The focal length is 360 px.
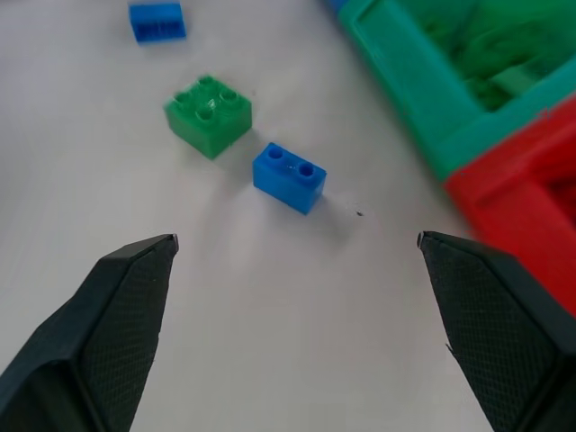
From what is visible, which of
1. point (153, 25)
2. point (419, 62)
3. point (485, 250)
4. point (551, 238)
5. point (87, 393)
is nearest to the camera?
point (87, 393)

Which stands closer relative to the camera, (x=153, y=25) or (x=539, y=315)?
(x=539, y=315)

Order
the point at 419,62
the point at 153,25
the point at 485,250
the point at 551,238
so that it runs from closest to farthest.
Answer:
the point at 485,250 → the point at 551,238 → the point at 419,62 → the point at 153,25

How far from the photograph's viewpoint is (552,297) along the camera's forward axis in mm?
65

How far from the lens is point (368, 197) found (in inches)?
7.43

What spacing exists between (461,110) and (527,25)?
0.364ft

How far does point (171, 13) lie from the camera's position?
0.718ft

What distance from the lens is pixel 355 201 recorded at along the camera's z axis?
18.8 cm

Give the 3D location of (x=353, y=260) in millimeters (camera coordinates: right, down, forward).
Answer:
(34, 22, 172)

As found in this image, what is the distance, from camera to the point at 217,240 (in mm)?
175

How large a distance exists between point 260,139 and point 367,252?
8.5cm

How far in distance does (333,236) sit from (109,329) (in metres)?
0.129

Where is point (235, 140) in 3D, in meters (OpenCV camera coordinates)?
(-0.026, -0.041, 0.197)

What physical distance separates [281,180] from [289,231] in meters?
0.028

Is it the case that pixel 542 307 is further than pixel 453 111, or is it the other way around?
pixel 453 111

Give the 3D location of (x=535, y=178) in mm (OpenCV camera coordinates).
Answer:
(99, -14, 138)

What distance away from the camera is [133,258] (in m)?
0.075

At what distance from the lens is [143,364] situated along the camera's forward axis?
7.7cm

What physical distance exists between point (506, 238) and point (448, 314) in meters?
0.071

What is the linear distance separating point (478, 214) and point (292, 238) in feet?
0.272

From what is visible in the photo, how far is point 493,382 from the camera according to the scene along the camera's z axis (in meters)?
0.069

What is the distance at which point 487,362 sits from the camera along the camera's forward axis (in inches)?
2.80

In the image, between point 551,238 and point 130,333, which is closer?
point 130,333
